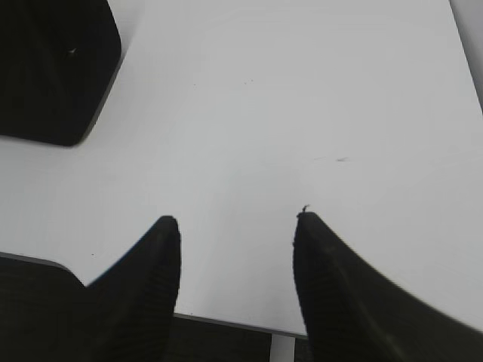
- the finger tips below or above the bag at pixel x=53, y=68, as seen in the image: below
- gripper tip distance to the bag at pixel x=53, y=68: 10.5in
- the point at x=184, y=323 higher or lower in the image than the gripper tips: lower
